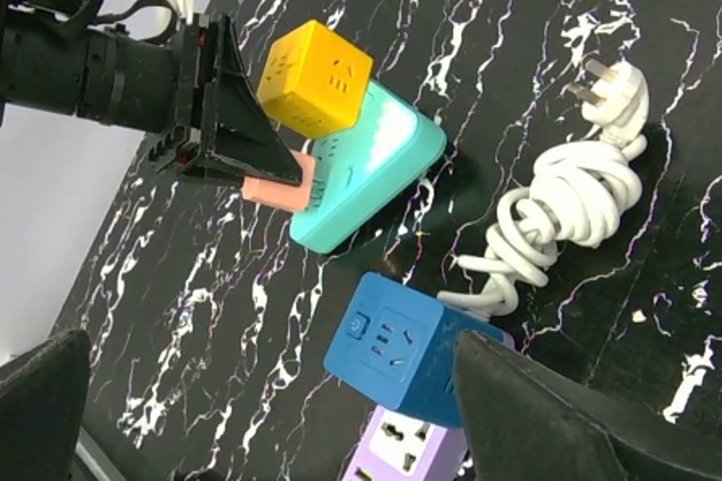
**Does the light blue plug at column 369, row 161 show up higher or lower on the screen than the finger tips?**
higher

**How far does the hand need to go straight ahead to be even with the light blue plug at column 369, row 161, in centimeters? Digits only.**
25.7

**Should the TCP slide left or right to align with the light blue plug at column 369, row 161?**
right

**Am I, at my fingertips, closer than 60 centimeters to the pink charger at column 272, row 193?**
yep

